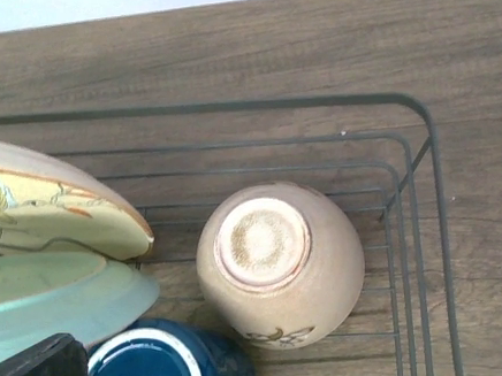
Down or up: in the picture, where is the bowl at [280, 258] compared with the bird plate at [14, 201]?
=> down
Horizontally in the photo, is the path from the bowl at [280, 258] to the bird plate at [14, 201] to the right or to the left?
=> left
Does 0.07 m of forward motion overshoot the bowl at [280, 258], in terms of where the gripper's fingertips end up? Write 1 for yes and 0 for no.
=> 0
